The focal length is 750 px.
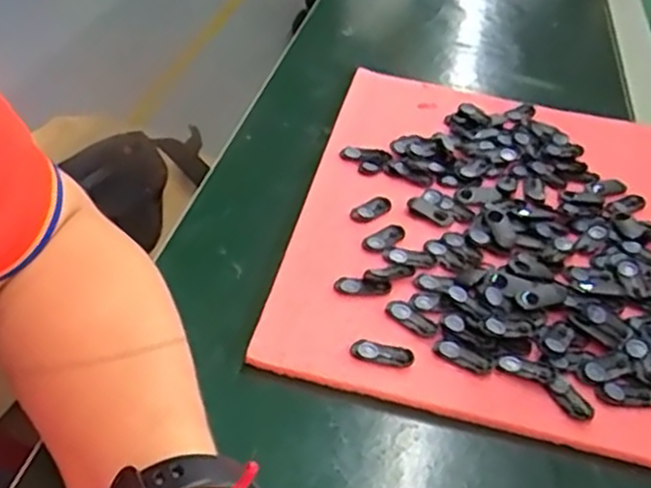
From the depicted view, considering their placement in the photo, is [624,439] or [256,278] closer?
[624,439]

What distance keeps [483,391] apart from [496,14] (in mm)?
532

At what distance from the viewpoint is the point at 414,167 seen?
1.700 ft

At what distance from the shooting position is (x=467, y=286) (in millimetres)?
421

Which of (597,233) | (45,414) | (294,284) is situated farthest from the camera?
(597,233)

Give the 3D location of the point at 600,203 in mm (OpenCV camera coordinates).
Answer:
(185, -27, 513)

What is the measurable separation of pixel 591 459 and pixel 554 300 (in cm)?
9.3

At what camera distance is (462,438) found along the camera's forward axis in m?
0.360

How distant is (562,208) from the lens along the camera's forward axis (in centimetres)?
50.3

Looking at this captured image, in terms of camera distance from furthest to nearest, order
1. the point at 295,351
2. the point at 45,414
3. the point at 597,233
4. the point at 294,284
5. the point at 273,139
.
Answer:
the point at 273,139, the point at 597,233, the point at 294,284, the point at 295,351, the point at 45,414

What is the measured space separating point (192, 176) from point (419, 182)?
1.205 feet

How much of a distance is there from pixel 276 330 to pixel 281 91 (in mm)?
287

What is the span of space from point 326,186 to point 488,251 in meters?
0.115

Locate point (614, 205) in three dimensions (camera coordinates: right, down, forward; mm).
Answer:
(194, -26, 509)

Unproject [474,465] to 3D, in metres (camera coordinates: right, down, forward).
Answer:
(0.068, 0.102, 0.344)

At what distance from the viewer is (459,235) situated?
0.463 m

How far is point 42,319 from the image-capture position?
0.303m

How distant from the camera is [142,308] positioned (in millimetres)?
315

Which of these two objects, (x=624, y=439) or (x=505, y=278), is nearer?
(x=624, y=439)

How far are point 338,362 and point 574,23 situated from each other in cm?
56.3

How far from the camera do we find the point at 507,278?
0.423 metres

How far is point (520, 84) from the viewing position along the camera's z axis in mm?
696

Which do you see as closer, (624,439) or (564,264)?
(624,439)
